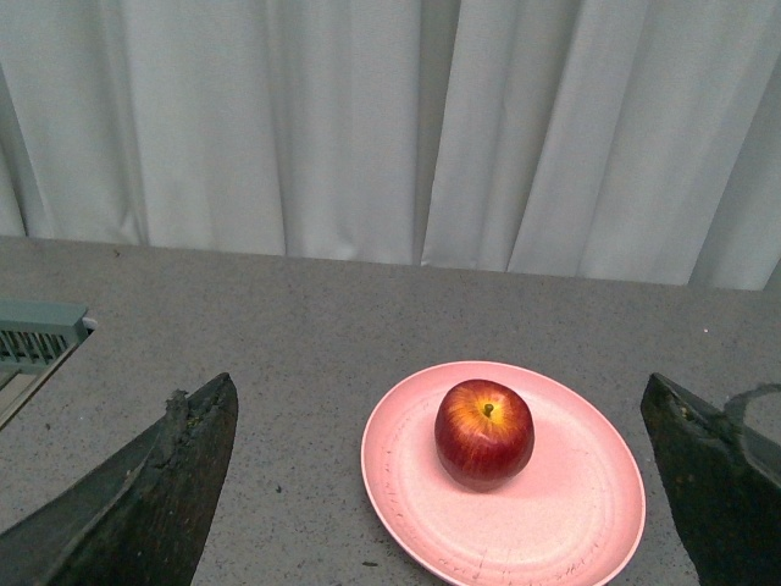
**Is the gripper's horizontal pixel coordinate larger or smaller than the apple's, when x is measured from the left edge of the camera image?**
Smaller

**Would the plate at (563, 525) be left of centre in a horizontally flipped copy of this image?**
Yes

